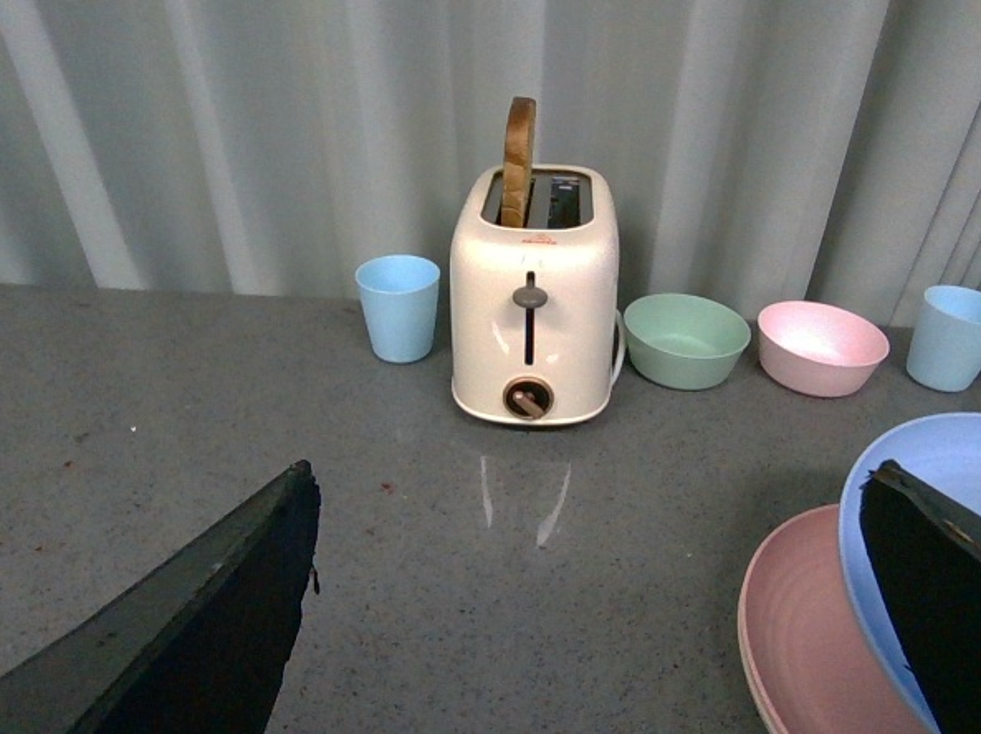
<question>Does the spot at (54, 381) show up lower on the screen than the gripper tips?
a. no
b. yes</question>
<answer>a.</answer>
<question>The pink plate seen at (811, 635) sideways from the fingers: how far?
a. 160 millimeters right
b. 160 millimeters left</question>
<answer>a.</answer>
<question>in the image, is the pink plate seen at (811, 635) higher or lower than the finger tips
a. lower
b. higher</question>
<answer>a.</answer>
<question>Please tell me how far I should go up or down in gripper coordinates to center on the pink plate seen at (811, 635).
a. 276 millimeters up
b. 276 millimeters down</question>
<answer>b.</answer>
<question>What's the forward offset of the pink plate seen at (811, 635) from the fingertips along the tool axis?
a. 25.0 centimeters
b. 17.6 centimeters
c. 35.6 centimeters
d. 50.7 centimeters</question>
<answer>b.</answer>
